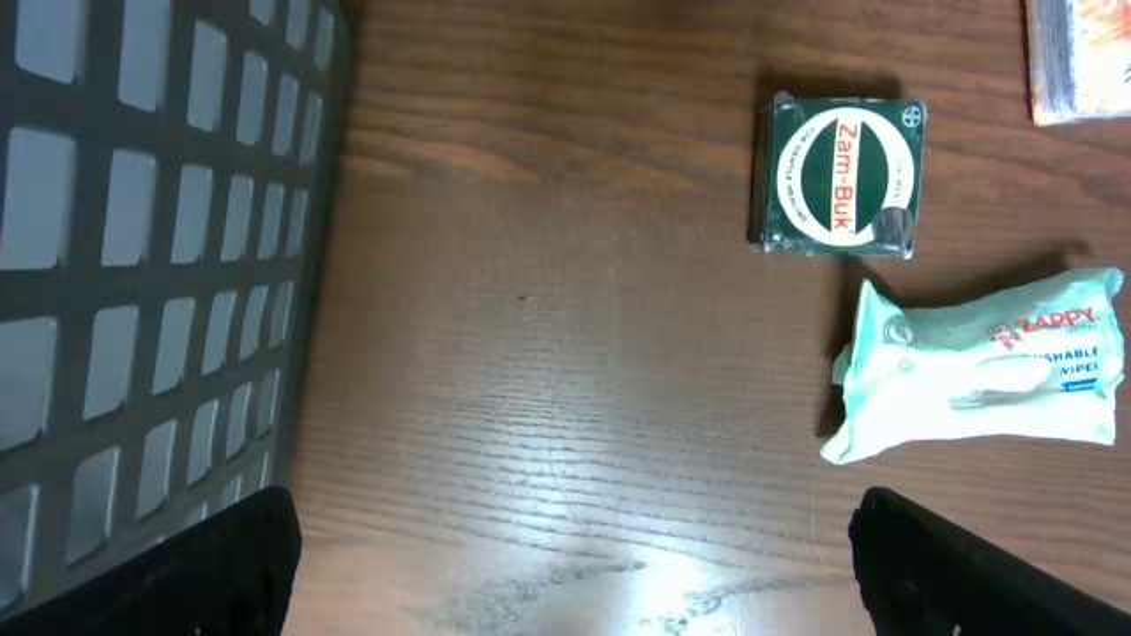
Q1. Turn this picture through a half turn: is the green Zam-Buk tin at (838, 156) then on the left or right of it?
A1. left

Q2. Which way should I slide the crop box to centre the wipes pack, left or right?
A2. right

